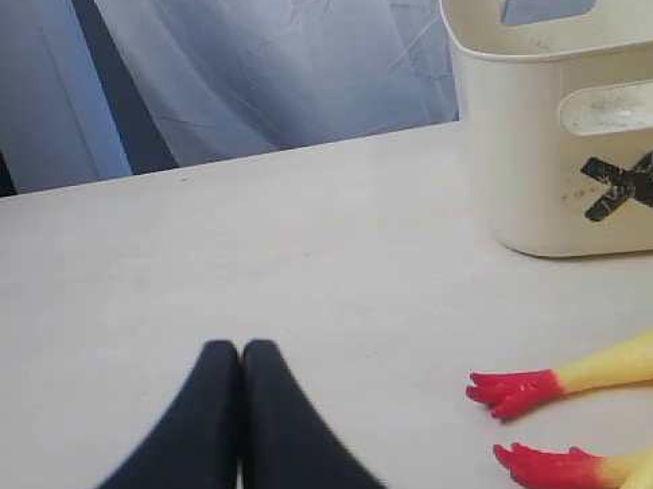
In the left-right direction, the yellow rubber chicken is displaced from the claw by 20 cm right.
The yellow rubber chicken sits 33 cm from the camera.
